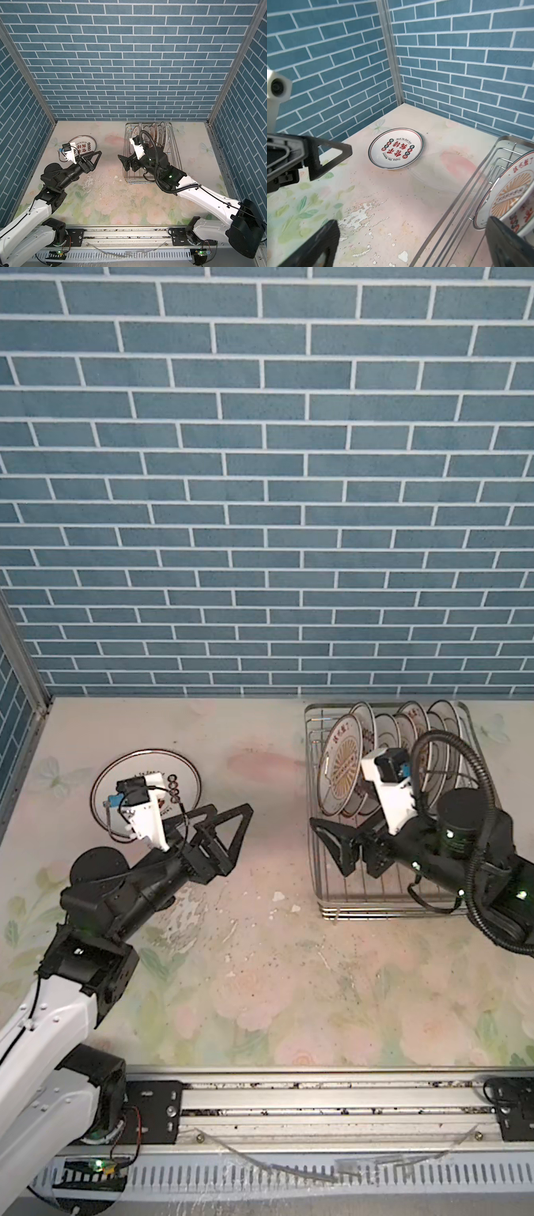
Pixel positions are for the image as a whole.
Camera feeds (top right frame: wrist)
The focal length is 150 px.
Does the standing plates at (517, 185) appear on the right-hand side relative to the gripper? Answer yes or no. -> Yes
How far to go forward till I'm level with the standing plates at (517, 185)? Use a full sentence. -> The forward offset of the standing plates at (517, 185) from the gripper's fingertips along the tool axis is 12.5 centimetres.
